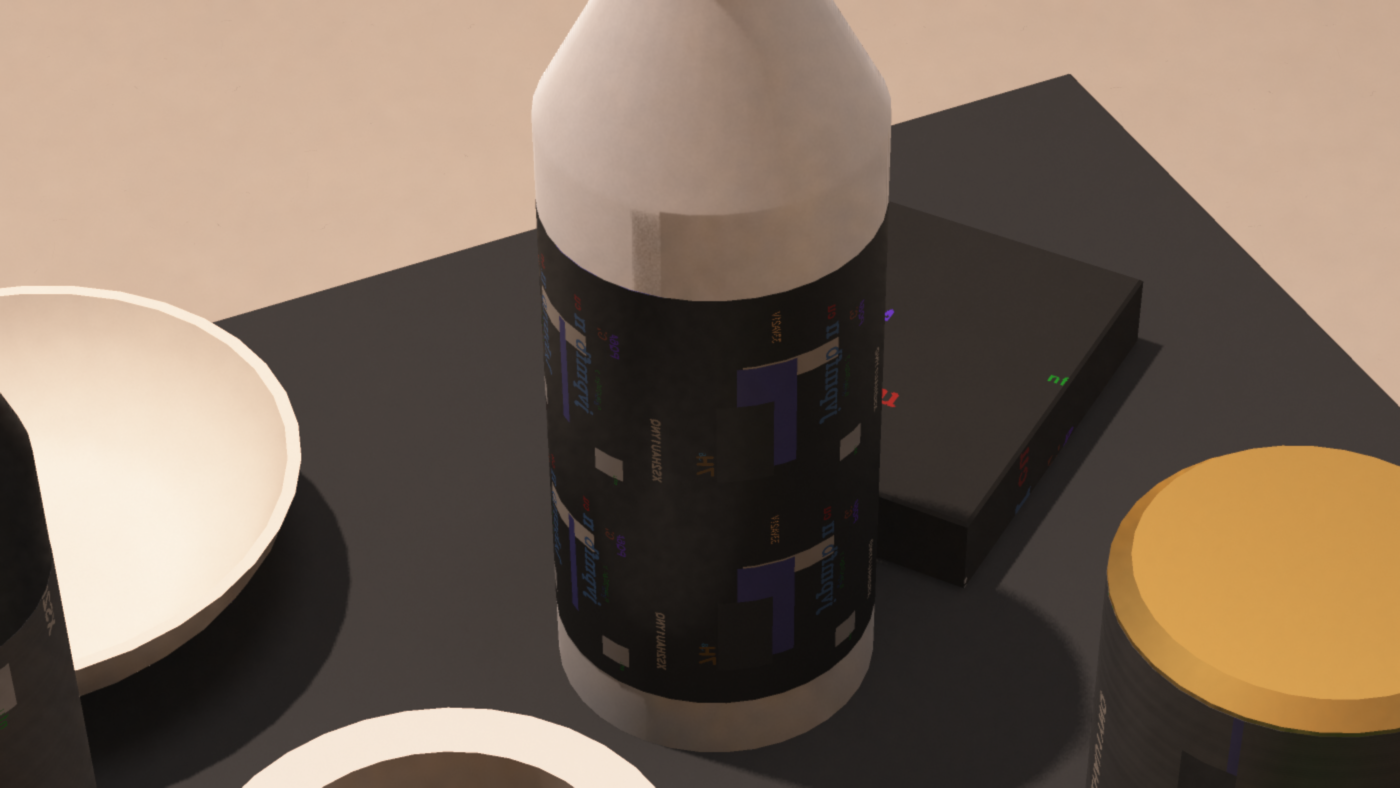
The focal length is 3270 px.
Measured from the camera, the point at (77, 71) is 2.07 m away.
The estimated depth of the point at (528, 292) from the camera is 0.82 m.
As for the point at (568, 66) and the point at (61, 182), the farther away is the point at (61, 182).
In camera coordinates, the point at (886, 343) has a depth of 0.77 m.
